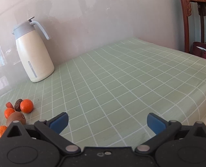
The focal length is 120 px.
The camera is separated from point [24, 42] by 15.0 inches.
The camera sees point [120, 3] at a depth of 21.5 inches.
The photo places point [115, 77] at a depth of 12.8 inches.
